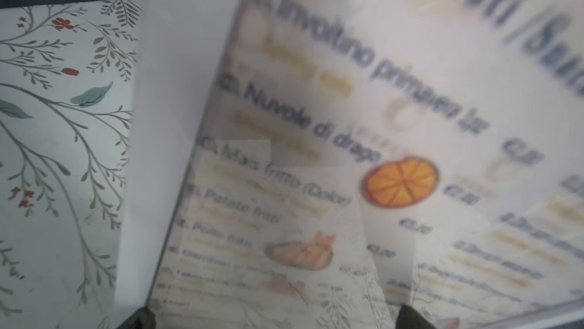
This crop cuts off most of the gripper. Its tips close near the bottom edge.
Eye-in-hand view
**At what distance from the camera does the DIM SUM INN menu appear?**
5.9 centimetres, roughly.

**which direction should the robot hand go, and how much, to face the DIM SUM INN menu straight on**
3.2 centimetres right and 6.5 centimetres up should do it.

